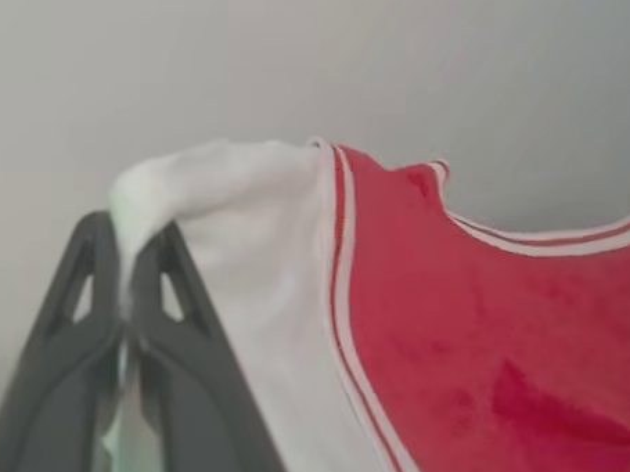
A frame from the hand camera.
Which one's nearer, the point at column 441, row 132 or the point at column 179, row 399?
1. the point at column 441, row 132
2. the point at column 179, row 399
2
Determine whether the point at column 75, row 353 or the point at column 374, row 80 is closer to the camera.
1. the point at column 374, row 80
2. the point at column 75, row 353
2
Any idea how far the point at column 374, row 80 is from the point at column 441, row 132?
1. 3.9 cm
2. 8.3 cm
3. 1.9 cm
4. 0.9 cm
2
